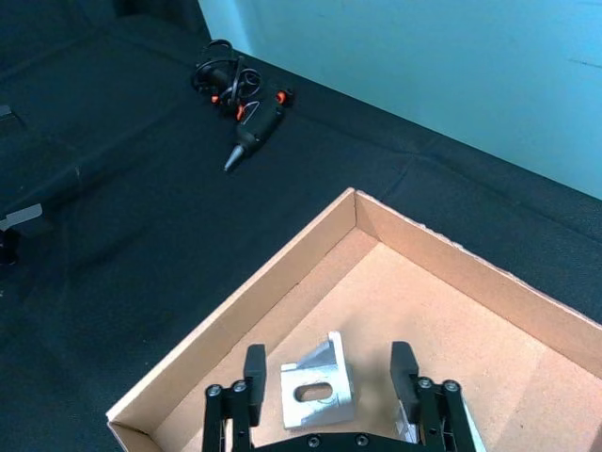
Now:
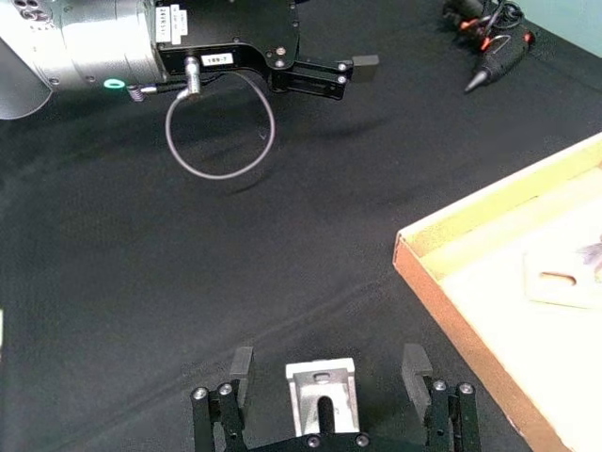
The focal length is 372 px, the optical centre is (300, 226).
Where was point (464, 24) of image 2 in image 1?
[213, 98]
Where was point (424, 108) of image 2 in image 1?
[187, 202]
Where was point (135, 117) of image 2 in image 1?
out of view
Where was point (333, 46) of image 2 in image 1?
[96, 147]
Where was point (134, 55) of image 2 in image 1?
out of view
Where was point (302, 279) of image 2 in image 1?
out of view
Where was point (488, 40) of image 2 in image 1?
[241, 108]
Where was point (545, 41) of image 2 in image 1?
[305, 92]
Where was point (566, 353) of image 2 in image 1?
out of view
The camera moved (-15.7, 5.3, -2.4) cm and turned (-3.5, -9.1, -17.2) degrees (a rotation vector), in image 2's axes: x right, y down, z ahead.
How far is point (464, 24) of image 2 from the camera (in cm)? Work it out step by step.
Same point in image 1: (213, 98)
Lens distortion: small
Corrected for the turn = (213, 98) rotated by (3.5, 9.1, 17.2) degrees = (316, 63)
Shift in x = 316 - 464 = -148 px
Pixels from centre = 316 - 300 = 16 px
Depth = (focal length * move right - pixels from centre * move ahead) / shift = (372 * (-15.7) - 16 * (-2.4)) / (-148) = (-5840.4 - (-38.4)) / (-148) = -5802 / (-148) = 39.2 cm
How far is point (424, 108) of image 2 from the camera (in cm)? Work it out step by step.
Same point in image 1: (187, 202)
Lens distortion: small
Corrected for the turn = (187, 202) rotated by (3.5, 9.1, 17.2) degrees = (263, 158)
Shift in x = 263 - 424 = -161 px
Pixels from centre = 263 - 300 = -37 px
Depth = (focal length * move right - pixels from centre * move ahead) / shift = (372 * (-15.7) - (-37) * (-2.4)) / (-161) = (-5840.4 - 88.8) / (-161) = -5929.2 / (-161) = 36.8 cm
